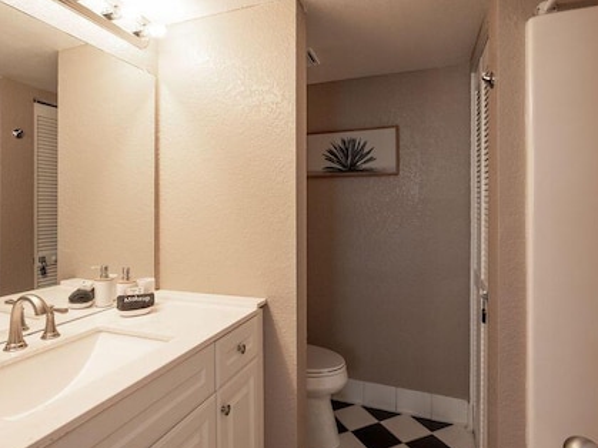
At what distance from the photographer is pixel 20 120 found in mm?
1149

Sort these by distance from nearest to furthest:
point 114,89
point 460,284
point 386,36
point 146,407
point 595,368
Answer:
1. point 146,407
2. point 595,368
3. point 114,89
4. point 386,36
5. point 460,284

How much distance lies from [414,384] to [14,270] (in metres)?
2.24

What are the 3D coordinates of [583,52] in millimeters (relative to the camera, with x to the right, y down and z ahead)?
(917, -561, 1180)

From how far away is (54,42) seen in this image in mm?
1249

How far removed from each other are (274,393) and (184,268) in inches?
26.3

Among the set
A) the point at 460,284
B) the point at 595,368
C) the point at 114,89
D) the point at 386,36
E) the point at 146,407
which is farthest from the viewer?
the point at 460,284

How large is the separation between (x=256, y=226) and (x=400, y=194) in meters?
1.19

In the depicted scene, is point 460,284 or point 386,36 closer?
point 386,36

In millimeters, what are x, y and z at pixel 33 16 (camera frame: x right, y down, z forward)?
(-918, -719, 1175)

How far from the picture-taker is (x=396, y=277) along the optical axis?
240cm

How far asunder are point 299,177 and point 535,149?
847 mm

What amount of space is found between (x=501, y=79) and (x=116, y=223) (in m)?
1.65

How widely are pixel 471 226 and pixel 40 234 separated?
2161 mm

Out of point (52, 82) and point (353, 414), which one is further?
point (353, 414)

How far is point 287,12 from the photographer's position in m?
1.46

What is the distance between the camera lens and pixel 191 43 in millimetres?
1628

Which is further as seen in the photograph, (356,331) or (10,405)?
(356,331)

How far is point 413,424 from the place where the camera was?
231cm

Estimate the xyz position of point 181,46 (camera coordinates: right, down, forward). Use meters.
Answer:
(-0.56, -0.84, 1.65)

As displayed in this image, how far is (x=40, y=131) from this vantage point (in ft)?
3.99

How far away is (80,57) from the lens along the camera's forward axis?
53.4 inches

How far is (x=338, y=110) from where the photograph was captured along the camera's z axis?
2498mm
